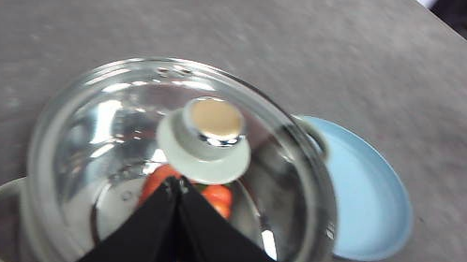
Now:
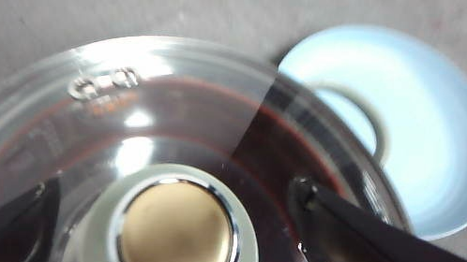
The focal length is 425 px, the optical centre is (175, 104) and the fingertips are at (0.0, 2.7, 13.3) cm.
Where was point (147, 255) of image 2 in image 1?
[205, 122]
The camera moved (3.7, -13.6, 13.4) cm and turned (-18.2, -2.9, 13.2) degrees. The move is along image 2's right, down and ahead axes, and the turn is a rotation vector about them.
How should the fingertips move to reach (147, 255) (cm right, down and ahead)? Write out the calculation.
Same point in image 1: (205, 122)
Lens distortion: small
Corrected for the turn = (205, 122) rotated by (18.2, 2.9, -13.2) degrees = (216, -26)
Parallax in y = -26 - 255 = -281 px
Pixels from centre = -26 - 104 = -130 px
Depth = (focal length * move down - pixels from centre * move ahead) / parallax = (425 * (-13.6) - (-130) * 13.4) / (-281) = (-5780 - (-1742)) / (-281) = -4038 / (-281) = 14.4 cm
Right of the camera = (x - centre x) * depth / focal length = (147 - 175) * 14.4 / 425 = -0.9 cm
Down from the camera = (y - centre y) * depth / focal length = (255 - 104) * 14.4 / 425 = 5.1 cm
From the fingertips = (right, down, depth) - fingertips = (-0.9, 5.1, 14.4) - (0.0, 2.7, 13.3) = (-0.9, 2.4, 1.1) cm
Would closing now pinch that exact spot? no
